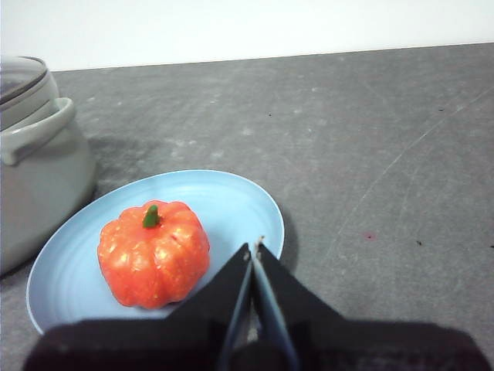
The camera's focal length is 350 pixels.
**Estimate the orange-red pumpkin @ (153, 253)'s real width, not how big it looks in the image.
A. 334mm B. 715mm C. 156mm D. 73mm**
D

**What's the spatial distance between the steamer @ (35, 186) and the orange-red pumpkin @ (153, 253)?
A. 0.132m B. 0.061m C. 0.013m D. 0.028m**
A

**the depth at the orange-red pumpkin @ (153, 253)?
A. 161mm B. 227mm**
B

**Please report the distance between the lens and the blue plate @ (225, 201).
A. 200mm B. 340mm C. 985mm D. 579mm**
B

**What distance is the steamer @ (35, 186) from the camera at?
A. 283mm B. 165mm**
A

